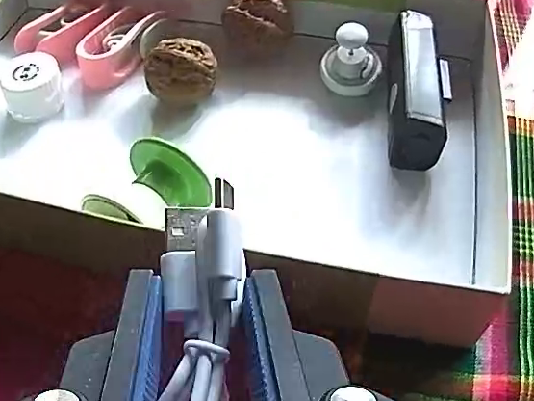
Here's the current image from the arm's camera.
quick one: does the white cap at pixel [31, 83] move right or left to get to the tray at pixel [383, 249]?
right

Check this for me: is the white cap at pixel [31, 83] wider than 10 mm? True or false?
true

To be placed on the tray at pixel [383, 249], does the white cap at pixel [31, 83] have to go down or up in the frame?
down

